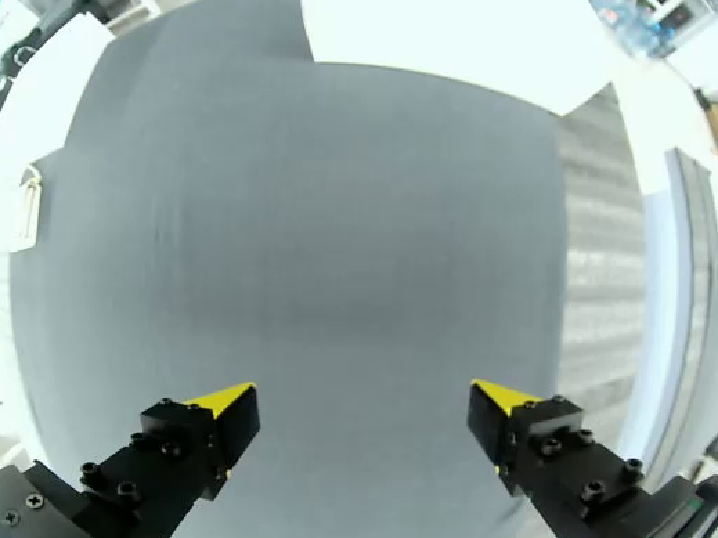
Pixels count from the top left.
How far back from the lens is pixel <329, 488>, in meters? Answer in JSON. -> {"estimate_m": 0.316}
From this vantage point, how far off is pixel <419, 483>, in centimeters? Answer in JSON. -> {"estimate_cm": 31.6}
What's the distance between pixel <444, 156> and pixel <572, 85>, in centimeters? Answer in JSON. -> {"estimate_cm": 22.8}
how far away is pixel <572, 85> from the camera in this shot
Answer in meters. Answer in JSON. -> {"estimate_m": 0.261}
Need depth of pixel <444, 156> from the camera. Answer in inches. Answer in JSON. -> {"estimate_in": 12.9}
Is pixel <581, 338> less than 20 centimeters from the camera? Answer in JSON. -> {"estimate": false}
